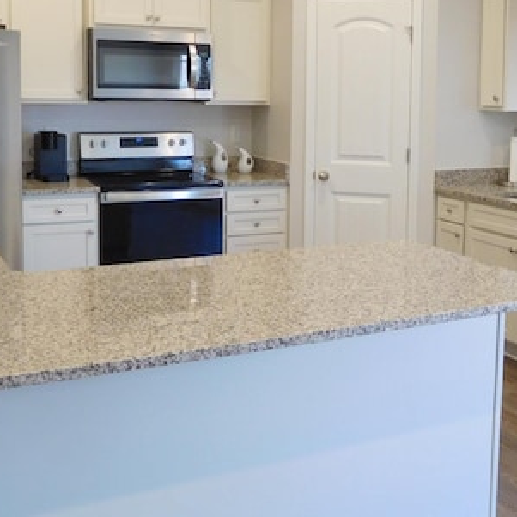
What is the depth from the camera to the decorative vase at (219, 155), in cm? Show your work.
Edges: (218, 141), (217, 175)
Real span across the view ≈ 21.3 cm
Span in the image = √((218 - 217)² + (175 - 141)²) = 34 px
Focal length ≈ 780 px
Distance = focal length × real span / span in the image = 780 × 21.3 / 34 = 488.6 cm
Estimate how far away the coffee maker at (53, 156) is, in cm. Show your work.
Edges: (50, 130), (50, 182)
Real span across the view ≈ 30.1 cm
Span in the image = 182 - 130 = 52 px
Distance = focal length × real span / span in the image = 780 × 30.1 / 52 = 451.5 cm
